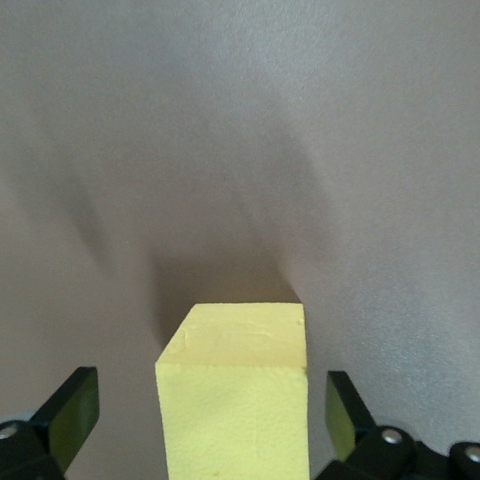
To aim the arm at the yellow block, jog it 0.9 cm right and 1.6 cm up.
